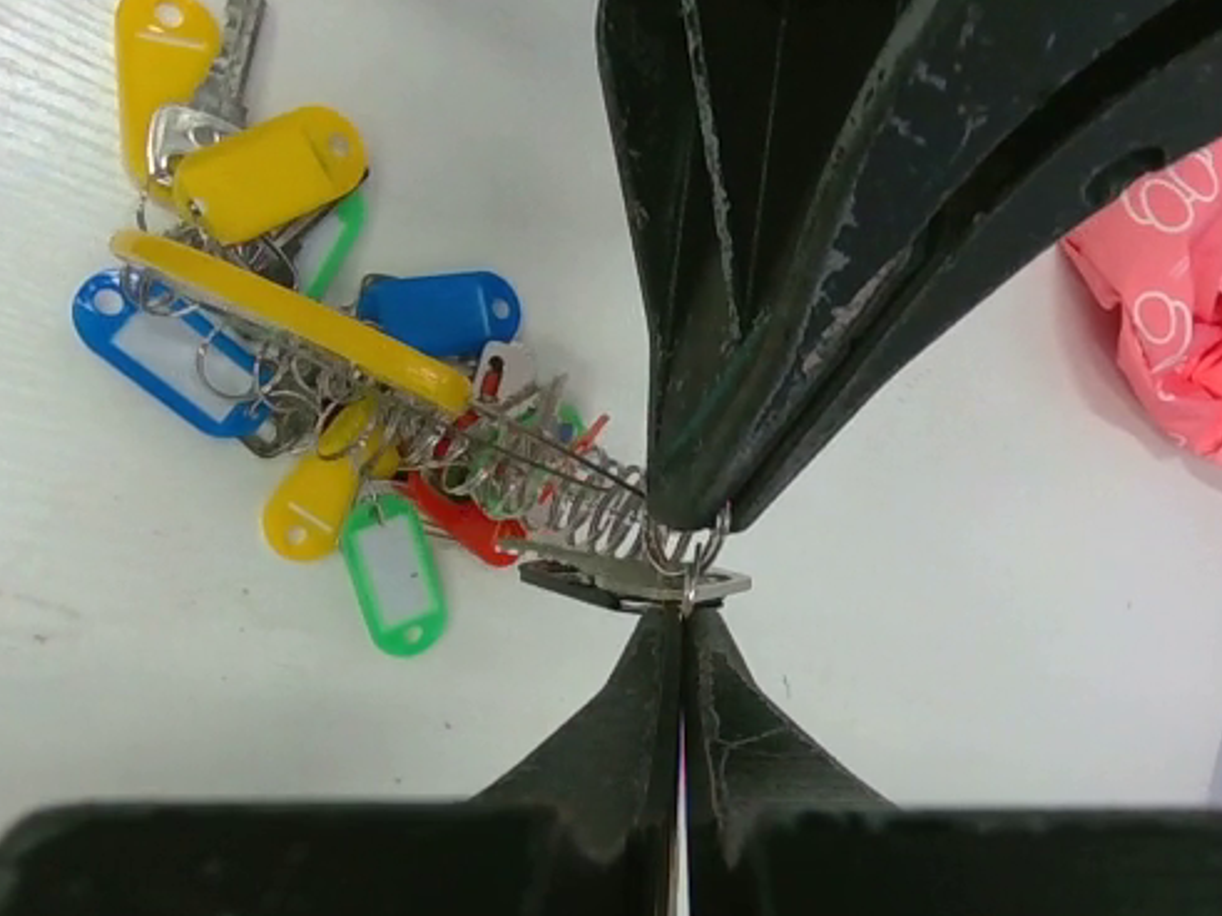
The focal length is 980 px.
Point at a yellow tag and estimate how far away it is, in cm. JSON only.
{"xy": [289, 165], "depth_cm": 23.3}
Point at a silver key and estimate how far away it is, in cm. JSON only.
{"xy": [217, 98], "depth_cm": 22.9}
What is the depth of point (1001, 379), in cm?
42.6
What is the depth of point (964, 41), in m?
0.081
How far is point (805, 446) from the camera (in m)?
0.138
